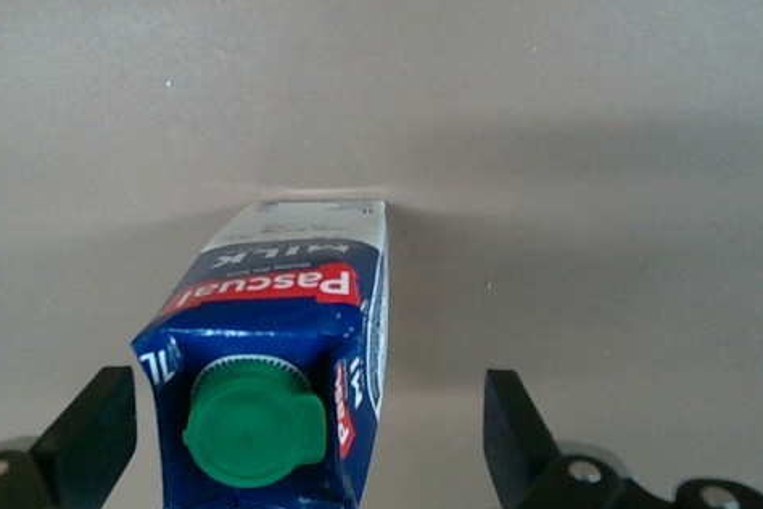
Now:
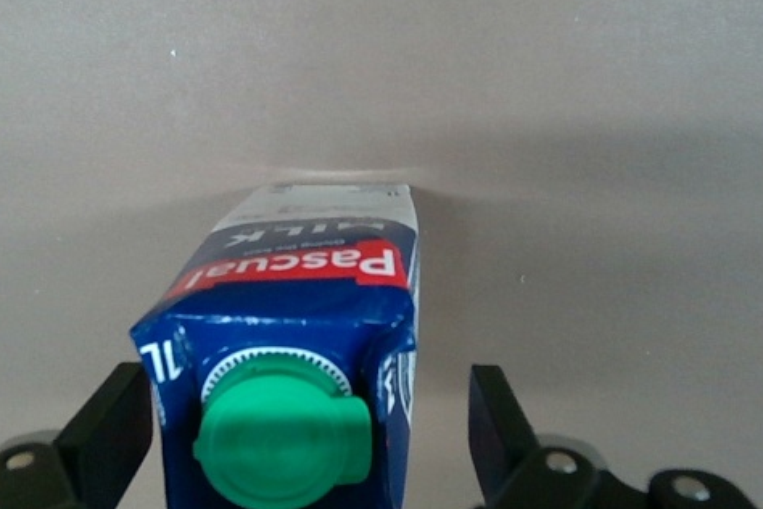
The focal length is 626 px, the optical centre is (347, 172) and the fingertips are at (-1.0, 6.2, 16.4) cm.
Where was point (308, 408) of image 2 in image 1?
[275, 404]
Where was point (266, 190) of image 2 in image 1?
[254, 208]
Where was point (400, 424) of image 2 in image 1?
[367, 417]
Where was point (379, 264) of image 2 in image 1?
[336, 285]
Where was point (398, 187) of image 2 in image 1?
[374, 204]
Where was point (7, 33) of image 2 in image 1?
[17, 66]
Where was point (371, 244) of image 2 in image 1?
[331, 266]
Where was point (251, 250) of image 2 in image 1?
[233, 271]
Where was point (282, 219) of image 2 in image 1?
[263, 240]
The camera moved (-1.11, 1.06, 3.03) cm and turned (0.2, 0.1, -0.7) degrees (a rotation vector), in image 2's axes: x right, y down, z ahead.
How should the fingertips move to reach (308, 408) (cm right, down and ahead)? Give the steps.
In image 1: (275, 404)
Lens distortion: small
Without the rotation = (275, 404) rotated by (-0.2, -0.1, 0.7) degrees = (271, 406)
Shift in x = 271 - 308 = -37 px
Pixels from centre = 271 - 347 = -76 px
Depth = (focal length · move right - pixels from centre · move ahead) / shift = (626 · (-1.11) - (-76) · 3.03) / (-37) = (-694.86 - (-230.28)) / (-37) = -464.58 / (-37) = 12.6 cm
Right of the camera = (x - centre x) · depth / focal length = (308 - 347) · 12.6 / 626 = -0.8 cm
Down from the camera = (y - centre y) · depth / focal length = (408 - 172) · 12.6 / 626 = 4.8 cm
Offset = (right, down, depth) - fingertips = (-0.8, 4.8, 12.6) - (-1.0, 6.2, 16.4) = (0.2, -1.4, -3.8) cm
Would closing now pinch that exact spot? maybe
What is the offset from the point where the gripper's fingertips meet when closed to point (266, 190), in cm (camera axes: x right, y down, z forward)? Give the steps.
In image 1: (254, 208)
Lens distortion: small
Without the rotation = (254, 208) rotated by (-0.2, -0.1, 0.7) degrees = (252, 209)
Shift in y = 209 - 190 = 19 px
Pixels from centre = 209 - 172 = 37 px
Depth = (focal length · move down - pixels from centre · move ahead) / shift = (626 · 1.06 - 37 · 3.03) / 19 = (663.56 - 112.11) / 19 = 551.45 / 19 = 29.0 cm
Right of the camera = (x - centre x) · depth / focal length = (266 - 347) · 29.0 / 626 = -3.8 cm
Down from the camera = (y - centre y) · depth / focal length = (190 - 172) · 29.0 / 626 = 0.8 cm
Offset = (right, down, depth) - fingertips = (-3.8, 0.8, 29.0) - (-1.0, 6.2, 16.4) = (-2.8, -5.4, 12.6) cm
Would closing now pinch that exact spot? no
